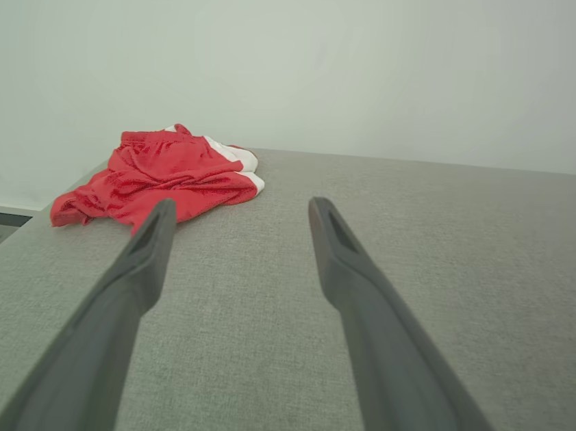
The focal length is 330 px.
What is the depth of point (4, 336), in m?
0.23
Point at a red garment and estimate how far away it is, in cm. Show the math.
Location: (172, 165)
Endpoints: (55, 201), (250, 152)
Span in pixels = √((250 - 55)² + (201 - 152)²) = 201 px
Actual span ≈ 23.1 cm
Depth = focal length · actual span / span in pixels = 330 · 23.1 / 201 = 37.9 cm
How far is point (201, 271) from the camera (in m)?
0.27
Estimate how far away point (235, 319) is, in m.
0.24
